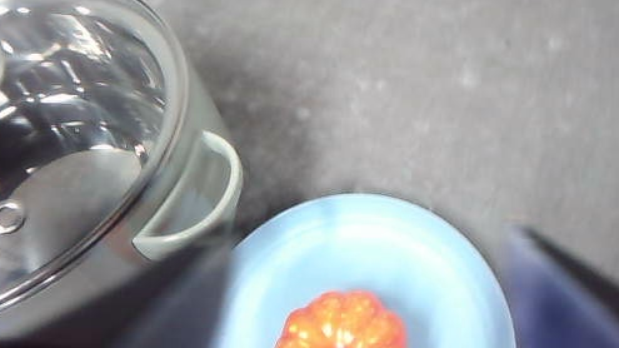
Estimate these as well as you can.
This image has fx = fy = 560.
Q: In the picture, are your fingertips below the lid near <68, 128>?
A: yes
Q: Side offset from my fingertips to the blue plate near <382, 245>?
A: right: 0.8 centimetres
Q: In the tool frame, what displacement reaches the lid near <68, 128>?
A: left: 22.8 centimetres / down: 8.4 centimetres / forward: 28.3 centimetres
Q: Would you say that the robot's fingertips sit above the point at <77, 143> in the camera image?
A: no
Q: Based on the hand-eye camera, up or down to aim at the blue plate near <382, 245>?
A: down
